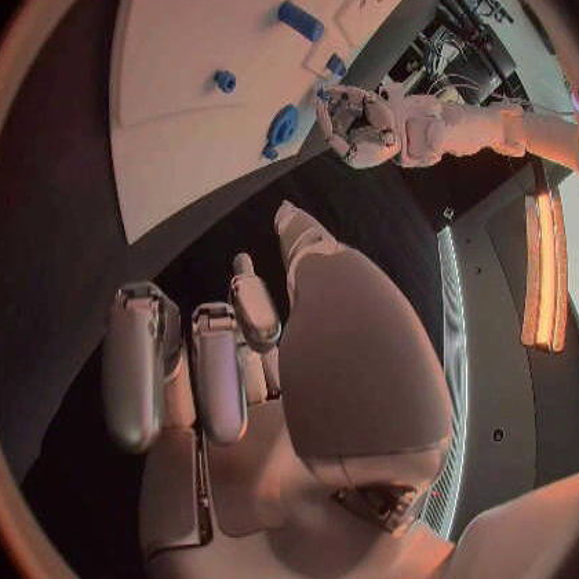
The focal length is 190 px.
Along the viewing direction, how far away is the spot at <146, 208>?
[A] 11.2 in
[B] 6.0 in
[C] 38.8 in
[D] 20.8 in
[B] 6.0 in
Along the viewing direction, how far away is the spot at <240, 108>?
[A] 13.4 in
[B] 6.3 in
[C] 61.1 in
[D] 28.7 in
[B] 6.3 in
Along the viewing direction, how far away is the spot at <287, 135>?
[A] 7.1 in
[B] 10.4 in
[B] 10.4 in
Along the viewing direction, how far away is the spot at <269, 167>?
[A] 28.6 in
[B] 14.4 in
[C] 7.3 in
[B] 14.4 in
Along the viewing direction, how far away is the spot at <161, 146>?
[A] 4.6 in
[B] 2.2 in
[A] 4.6 in
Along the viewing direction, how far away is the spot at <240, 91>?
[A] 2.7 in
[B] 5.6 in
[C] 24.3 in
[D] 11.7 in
[B] 5.6 in
